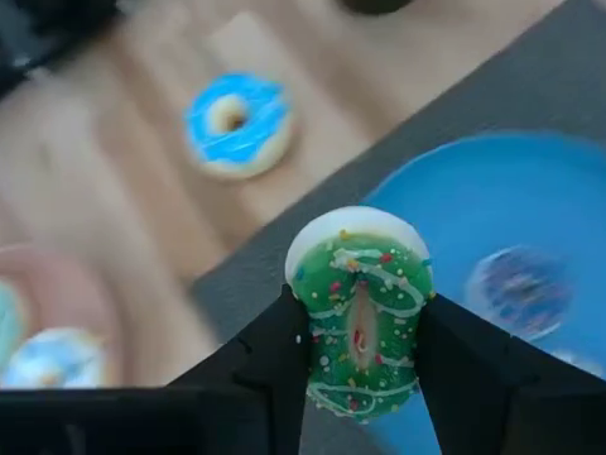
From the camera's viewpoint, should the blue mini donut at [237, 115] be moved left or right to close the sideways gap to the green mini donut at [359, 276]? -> right
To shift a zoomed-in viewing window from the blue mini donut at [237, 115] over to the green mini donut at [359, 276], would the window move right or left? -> right
